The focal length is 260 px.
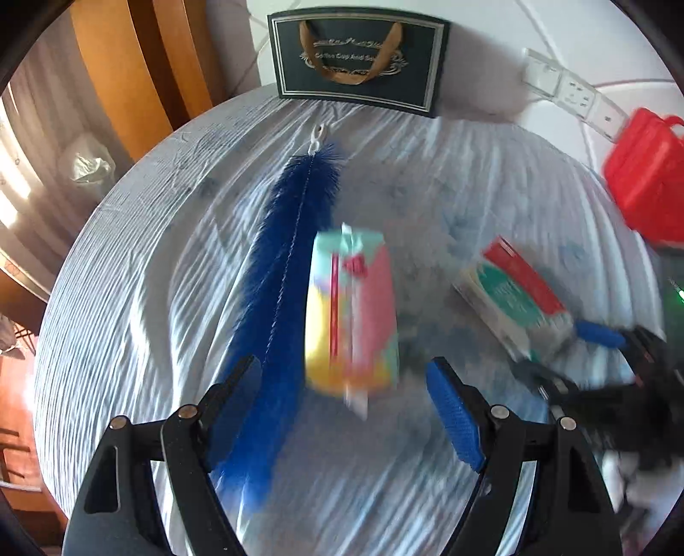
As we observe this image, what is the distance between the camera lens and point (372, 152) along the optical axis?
0.29m

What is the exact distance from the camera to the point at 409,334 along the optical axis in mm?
192

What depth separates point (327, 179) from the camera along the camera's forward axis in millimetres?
262

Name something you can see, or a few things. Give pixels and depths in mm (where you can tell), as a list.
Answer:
- dark gift bag (359, 64): 290 mm
- long blue brush (291, 274): 211 mm
- colourful tissue pack (352, 314): 122 mm
- red plastic case (648, 175)

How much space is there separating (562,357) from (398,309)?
0.17m

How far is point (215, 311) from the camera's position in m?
0.20

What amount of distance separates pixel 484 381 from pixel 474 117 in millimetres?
444

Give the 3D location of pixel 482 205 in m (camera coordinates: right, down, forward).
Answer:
(0.158, -0.094, 0.252)

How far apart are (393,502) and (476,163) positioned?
37.8cm

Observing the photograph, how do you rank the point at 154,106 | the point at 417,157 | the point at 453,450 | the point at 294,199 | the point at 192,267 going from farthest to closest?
the point at 154,106 > the point at 417,157 > the point at 294,199 > the point at 192,267 > the point at 453,450

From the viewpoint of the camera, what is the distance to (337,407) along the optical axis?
0.17 metres

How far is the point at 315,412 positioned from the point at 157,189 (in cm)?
34.9

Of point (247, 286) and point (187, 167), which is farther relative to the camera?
point (187, 167)

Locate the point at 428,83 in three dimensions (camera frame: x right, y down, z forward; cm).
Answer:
(13.1, -31.0, 28.9)

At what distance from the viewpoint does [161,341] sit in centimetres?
18.6

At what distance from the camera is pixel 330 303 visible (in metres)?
0.12

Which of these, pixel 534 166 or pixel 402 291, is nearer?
pixel 402 291

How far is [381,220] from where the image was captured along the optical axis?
24.1 cm
